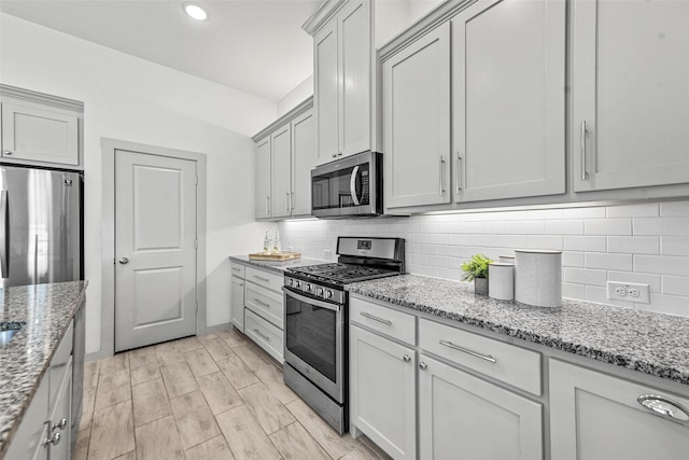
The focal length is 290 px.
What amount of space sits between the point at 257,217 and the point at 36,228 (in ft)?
6.61

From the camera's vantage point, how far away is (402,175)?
188 centimetres

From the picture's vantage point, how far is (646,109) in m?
1.01

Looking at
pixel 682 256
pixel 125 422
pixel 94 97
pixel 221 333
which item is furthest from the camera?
pixel 221 333

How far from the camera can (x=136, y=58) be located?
3.13 meters

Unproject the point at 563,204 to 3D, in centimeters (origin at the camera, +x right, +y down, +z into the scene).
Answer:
(97, -11, 131)

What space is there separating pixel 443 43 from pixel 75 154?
3215 mm

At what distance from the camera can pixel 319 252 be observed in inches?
128

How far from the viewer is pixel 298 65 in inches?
129

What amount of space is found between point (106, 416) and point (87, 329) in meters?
1.27

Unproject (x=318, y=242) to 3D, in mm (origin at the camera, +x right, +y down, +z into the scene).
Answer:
(-294, 144, 3279)

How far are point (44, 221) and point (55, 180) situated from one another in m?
0.35

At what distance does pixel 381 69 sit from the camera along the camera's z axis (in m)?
1.99

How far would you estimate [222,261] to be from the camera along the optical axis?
12.1ft

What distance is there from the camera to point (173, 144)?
334 centimetres

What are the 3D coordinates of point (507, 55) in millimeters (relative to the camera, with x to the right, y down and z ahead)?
(752, -804, 1358)

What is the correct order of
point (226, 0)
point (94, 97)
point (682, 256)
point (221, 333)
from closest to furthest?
1. point (682, 256)
2. point (226, 0)
3. point (94, 97)
4. point (221, 333)

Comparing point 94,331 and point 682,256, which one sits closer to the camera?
point 682,256

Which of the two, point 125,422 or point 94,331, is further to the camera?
point 94,331

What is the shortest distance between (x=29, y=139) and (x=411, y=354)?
3379 millimetres

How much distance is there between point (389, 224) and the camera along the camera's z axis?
242 centimetres

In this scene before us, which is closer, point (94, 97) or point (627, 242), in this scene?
point (627, 242)

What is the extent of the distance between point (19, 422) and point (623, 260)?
2.00 m
